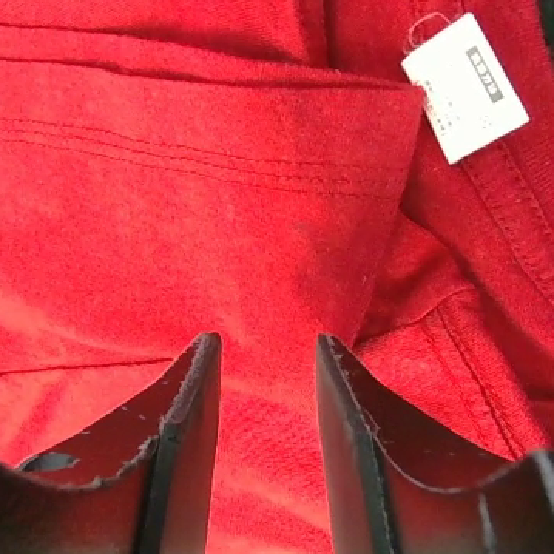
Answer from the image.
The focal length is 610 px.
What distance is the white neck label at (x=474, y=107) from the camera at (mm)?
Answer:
About 129 mm.
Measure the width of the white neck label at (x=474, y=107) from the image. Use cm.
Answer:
About 1.7 cm.
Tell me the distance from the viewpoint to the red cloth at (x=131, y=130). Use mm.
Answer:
About 166 mm.
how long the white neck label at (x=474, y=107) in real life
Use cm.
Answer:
About 2.5 cm.
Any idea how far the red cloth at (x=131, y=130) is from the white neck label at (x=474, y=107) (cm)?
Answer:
About 9.0 cm.
